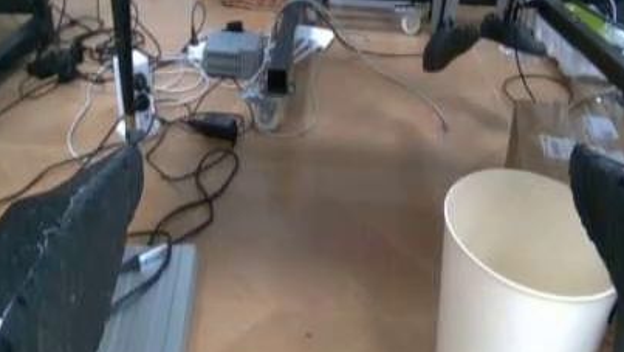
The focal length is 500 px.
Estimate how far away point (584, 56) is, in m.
1.514
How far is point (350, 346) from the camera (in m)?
0.825
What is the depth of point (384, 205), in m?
1.117
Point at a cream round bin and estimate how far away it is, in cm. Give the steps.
Pixel: (522, 309)
Endpoints: (438, 313), (606, 324)
Size in the image = √((606 - 438)² + (324 - 313)²) = 168 px
Actual size ≈ 19.6 cm
Depth = focal length · actual size / size in the image = 500 · 19.6 / 168 = 58.3 cm
